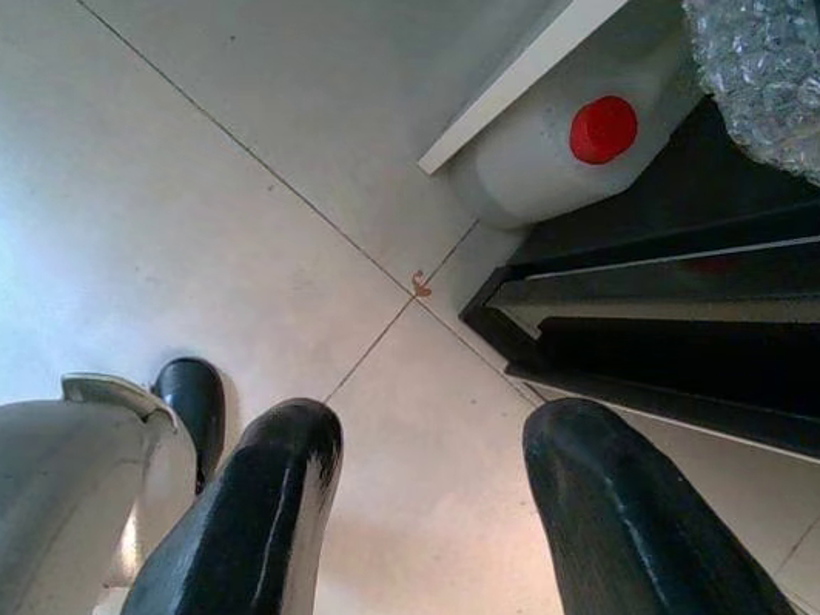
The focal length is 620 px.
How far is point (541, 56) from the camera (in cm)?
38.3
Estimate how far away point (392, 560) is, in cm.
67.5
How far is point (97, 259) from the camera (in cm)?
60.0
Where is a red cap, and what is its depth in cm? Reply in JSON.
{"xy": [604, 124], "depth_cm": 44.8}
